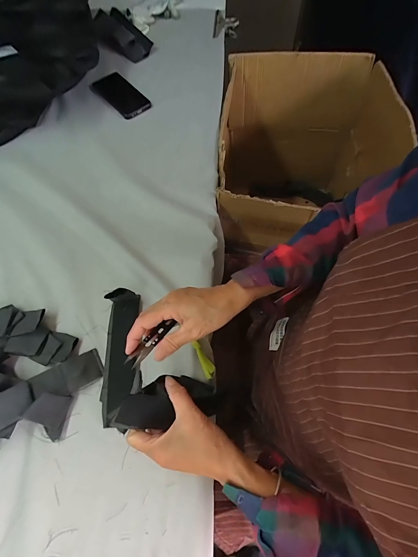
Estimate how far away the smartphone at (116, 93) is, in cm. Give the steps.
Opposite edges: (100, 78), (141, 113)
Real size across the line of sight ~ 12.9 cm
Size in pixels = sqrt((141 - 100)**2 + (113 - 78)**2) = 54 px
Focal length ~ 270 px
Distance from the camera = focal length * real size / size in pixels = 270 * 12.9 / 54 = 64.5 cm
